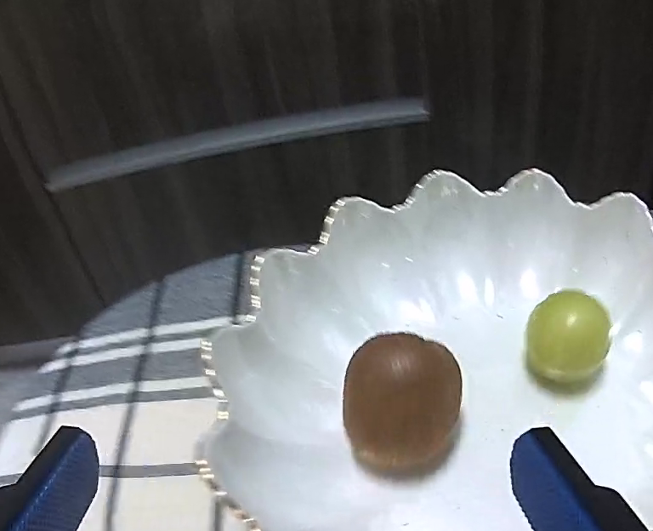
Prompt: Looking at this photo, what's the depth of pixel column 188, row 191 in cm? Round it. Answer in JSON.
Response: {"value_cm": 77}

Prompt: Looking at this photo, what's the depth of pixel column 45, row 246 in cm? Round it. Answer in JSON.
Response: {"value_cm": 80}

Prompt: Looking at this photo, what's the depth of pixel column 321, row 514 in cm? Round it. Answer in JSON.
Response: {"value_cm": 22}

Prompt: Looking at this photo, what's the depth of pixel column 538, row 402 in cm? Round it. Answer in JSON.
Response: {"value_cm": 27}

Prompt: Looking at this photo, what's the depth of pixel column 611, row 311 in cm? Round it. Answer in JSON.
Response: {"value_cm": 28}

